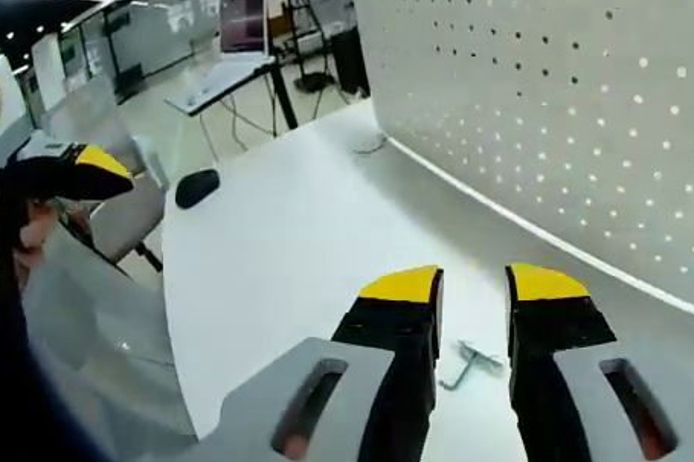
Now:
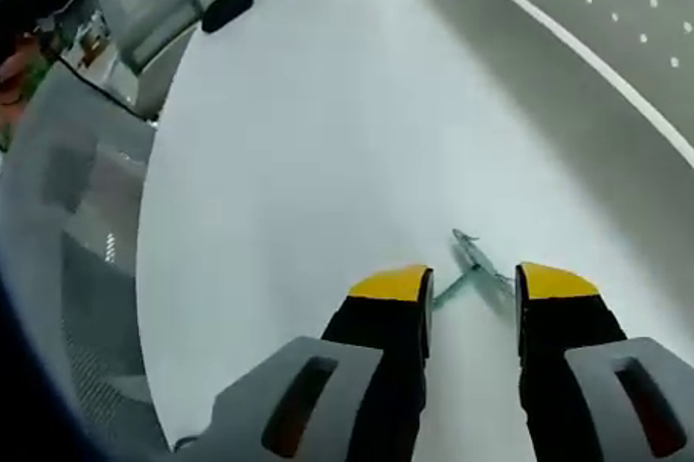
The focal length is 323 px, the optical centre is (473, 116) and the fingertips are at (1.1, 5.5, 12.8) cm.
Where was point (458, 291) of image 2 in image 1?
[467, 373]
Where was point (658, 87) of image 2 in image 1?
[574, 223]
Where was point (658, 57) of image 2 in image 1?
[575, 202]
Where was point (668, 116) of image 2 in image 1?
[584, 248]
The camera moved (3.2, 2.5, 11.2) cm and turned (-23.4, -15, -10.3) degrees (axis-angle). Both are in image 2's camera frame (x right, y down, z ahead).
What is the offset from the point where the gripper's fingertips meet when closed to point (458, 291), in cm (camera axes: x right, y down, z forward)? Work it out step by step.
Same point in image 1: (467, 373)
Lens distortion: too large to triangulate
Depth by eye ≈ 13.8 cm
Right of the camera ≈ -0.7 cm
Down from the camera ≈ 8.3 cm
Offset = (right, down, depth) − fingertips = (-0.7, 8.3, 13.8) − (1.1, 5.5, 12.8) = (-1.8, 2.8, 1.0) cm
Is that point where the fingertips would close? no
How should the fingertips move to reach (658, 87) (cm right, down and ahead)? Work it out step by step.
Same point in image 1: (574, 223)
Lens distortion: too large to triangulate
Depth by eye ≈ 17.8 cm
Right of the camera ≈ 11.5 cm
Down from the camera ≈ -1.8 cm
Offset = (right, down, depth) − fingertips = (11.5, -1.8, 17.8) − (1.1, 5.5, 12.8) = (10.4, -7.3, 5.0) cm
Is that point where the fingertips would close? no
